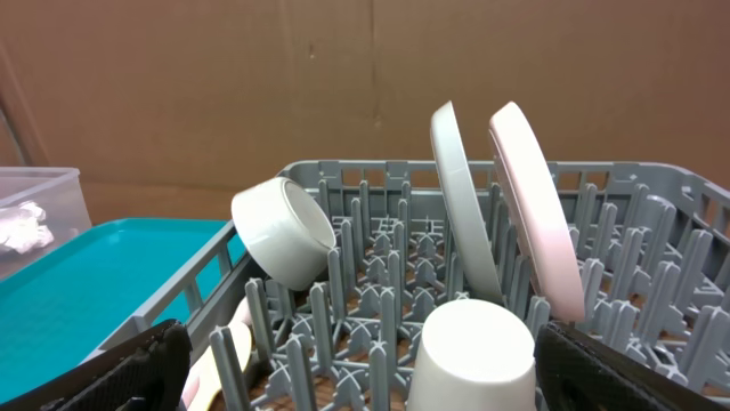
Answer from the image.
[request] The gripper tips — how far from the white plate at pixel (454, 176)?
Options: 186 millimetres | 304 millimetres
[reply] 186 millimetres
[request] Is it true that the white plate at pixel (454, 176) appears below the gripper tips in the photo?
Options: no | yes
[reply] no
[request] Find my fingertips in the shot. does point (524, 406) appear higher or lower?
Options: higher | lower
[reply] lower
